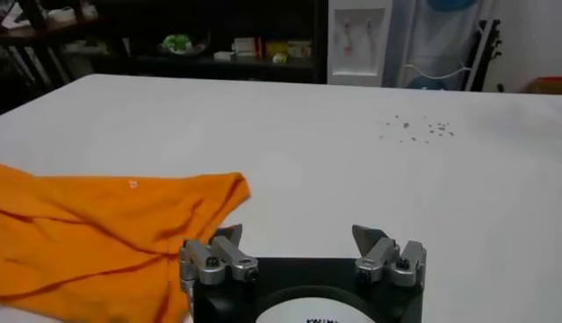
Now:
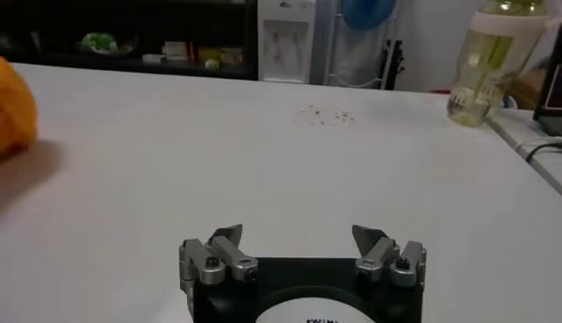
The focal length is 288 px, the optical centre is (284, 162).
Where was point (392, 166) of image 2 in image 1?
[512, 203]
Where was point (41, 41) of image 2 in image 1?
[130, 46]
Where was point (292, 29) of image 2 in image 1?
[366, 18]
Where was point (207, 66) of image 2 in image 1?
[275, 61]
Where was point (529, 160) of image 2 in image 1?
out of view
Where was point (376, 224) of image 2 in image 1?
[498, 292]
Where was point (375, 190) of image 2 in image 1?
[491, 239]
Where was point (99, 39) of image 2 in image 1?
[176, 41]
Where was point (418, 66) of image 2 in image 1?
[520, 49]
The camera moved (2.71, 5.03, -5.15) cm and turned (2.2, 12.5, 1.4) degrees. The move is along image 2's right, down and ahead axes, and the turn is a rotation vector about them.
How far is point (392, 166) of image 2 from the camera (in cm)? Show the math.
Same point in image 1: (512, 203)
Lens distortion: small
With the camera's turn undone = (512, 203) rotated by (-2.2, -12.5, -1.4) degrees = (425, 204)
Shift in y = 204 − 166 = 38 px
Pixels from centre = 204 − 162 = 42 px
Depth = (focal length × move down − pixels from centre × move ahead) / shift = (288 × 5.03 − 42 × (-5.15)) / 38 = (1448.64 − (-216.3)) / 38 = 1664.94 / 38 = 43.8 cm
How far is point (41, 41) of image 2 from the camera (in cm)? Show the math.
Same point in image 1: (130, 46)
Lens distortion: small
With the camera's turn undone = (130, 46) rotated by (-2.2, -12.5, -1.4) degrees = (37, 46)
Shift in y = 46 − 41 = 5 px, too small to triangulate
Depth ≈ 190.8 cm
